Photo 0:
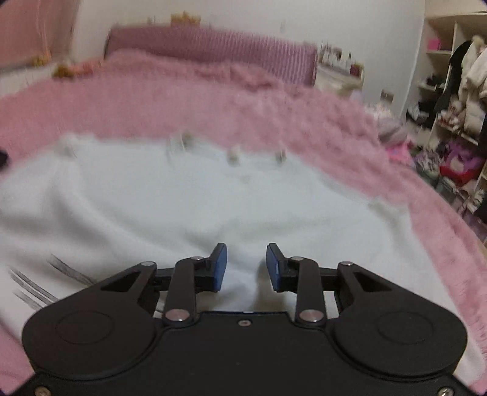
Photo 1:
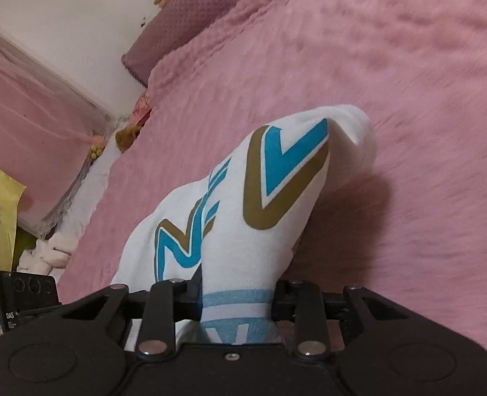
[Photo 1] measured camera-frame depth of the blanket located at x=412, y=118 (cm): 21
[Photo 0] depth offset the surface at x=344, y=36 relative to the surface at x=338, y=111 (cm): 80
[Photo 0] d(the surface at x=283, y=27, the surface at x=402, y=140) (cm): 155
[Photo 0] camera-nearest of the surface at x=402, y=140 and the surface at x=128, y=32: surface at x=402, y=140
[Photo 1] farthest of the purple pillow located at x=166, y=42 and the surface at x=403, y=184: purple pillow located at x=166, y=42
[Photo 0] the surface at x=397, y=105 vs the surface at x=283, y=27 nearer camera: surface at x=283, y=27
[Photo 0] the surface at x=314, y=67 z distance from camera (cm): 179
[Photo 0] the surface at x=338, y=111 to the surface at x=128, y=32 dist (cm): 161
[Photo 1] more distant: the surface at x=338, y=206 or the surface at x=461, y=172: surface at x=338, y=206
